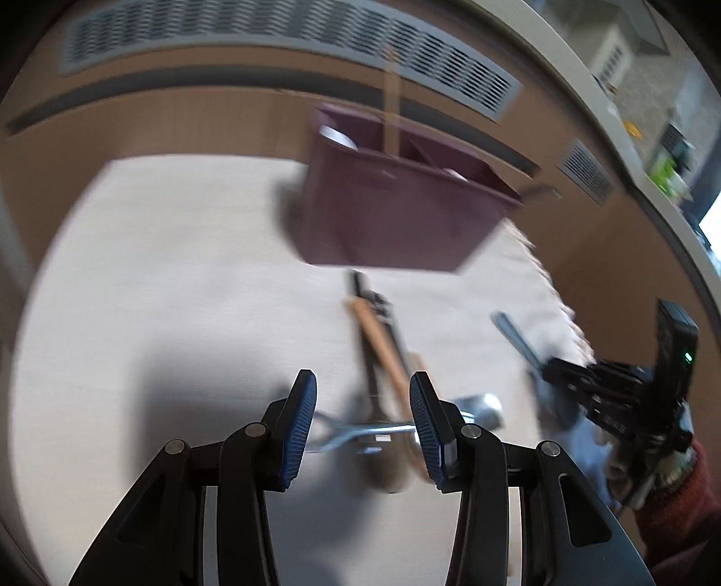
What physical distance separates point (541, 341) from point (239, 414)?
30.6cm

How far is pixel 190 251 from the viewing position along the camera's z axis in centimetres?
18.2

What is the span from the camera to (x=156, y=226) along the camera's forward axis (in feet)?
0.593

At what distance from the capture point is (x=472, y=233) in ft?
0.754

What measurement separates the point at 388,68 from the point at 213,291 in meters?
0.291

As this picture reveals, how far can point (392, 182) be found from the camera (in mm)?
165

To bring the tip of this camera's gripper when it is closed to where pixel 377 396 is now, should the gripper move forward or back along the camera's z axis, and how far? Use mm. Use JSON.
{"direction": "forward", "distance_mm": 43}

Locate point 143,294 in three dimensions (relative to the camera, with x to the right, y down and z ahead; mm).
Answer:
(-152, -7, 148)

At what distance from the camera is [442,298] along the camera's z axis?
25.2cm

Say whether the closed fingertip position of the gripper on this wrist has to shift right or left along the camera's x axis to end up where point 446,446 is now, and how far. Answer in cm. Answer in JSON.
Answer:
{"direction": "right", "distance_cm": 2.5}

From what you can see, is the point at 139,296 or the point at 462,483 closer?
the point at 462,483

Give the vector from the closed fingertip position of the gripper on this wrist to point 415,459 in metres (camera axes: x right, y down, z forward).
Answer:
(0.034, 0.062, 0.022)

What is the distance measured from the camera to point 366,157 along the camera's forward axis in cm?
14.6

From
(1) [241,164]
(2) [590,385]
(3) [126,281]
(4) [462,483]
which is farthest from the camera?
(1) [241,164]

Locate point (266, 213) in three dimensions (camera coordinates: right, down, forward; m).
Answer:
(-0.088, -0.084, 0.237)

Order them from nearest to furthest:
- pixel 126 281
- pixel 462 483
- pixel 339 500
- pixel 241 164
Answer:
pixel 462 483
pixel 339 500
pixel 126 281
pixel 241 164

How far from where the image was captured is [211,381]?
0.140m

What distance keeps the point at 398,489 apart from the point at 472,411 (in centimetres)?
8.3

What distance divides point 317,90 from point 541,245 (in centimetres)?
63.3

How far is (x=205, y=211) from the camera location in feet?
0.690

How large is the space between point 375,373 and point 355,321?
42 mm

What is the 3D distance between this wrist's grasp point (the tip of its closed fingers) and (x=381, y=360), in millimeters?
59

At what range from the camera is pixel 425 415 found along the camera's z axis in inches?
3.58

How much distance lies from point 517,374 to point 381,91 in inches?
13.41

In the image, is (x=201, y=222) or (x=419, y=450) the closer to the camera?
(x=419, y=450)

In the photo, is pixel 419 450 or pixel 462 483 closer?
pixel 462 483

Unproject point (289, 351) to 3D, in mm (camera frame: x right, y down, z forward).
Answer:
(-46, 30, 171)
